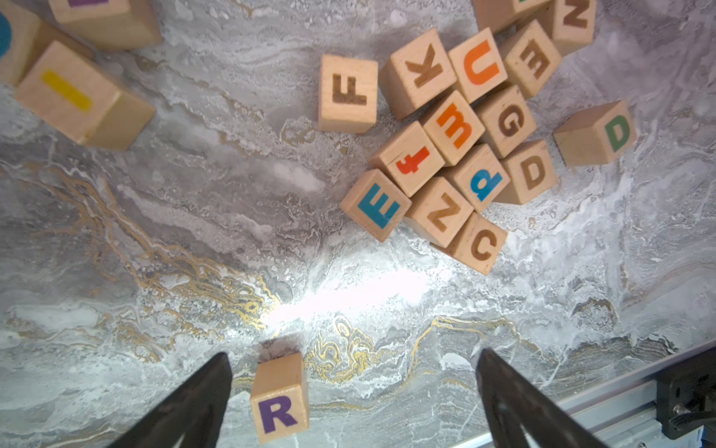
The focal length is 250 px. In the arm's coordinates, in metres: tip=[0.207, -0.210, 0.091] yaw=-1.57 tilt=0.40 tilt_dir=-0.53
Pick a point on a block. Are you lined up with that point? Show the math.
Block: at (83, 103)
Going straight down, the gripper lands at: (330, 283)
Error right in the image ≈ -0.111 m
Error up in the image ≈ 0.096 m
Image right, in the arm's axes = (cos(yaw), sin(yaw)) = (cos(-1.57), sin(-1.57)) = (0.001, -1.000)
Image up, in the arm's axes = (-sin(yaw), cos(yaw)) = (1.000, 0.001)
Move = error right · image right + error up · image up = -0.111 · (0.001, -1.000) + 0.096 · (1.000, 0.001) = (0.096, 0.111) m
Target = tip + move = (0.207, -0.210) + (0.096, 0.111) = (0.303, -0.099) m
Length of the move = √(0.096² + 0.111²) = 0.147 m
Lined up (within 0.02 m)? 0.147 ≥ 0.02, so no
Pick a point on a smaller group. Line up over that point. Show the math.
Smaller group: at (466, 142)
Going straight down, the gripper lands at: (330, 283)
Error right in the image ≈ 0.078 m
Error up in the image ≈ 0.086 m
Image right, in the arm's axes = (cos(yaw), sin(yaw)) = (cos(-1.57), sin(-1.57)) = (0.001, -1.000)
Image up, in the arm's axes = (-sin(yaw), cos(yaw)) = (1.000, 0.001)
Move = error right · image right + error up · image up = 0.078 · (0.001, -1.000) + 0.086 · (1.000, 0.001) = (0.086, -0.078) m
Target = tip + move = (0.207, -0.210) + (0.086, -0.078) = (0.293, -0.288) m
Length of the move = √(0.086² + (-0.078)²) = 0.116 m
Lined up before the move (within 0.02 m)? 0.116 ≥ 0.02, so no
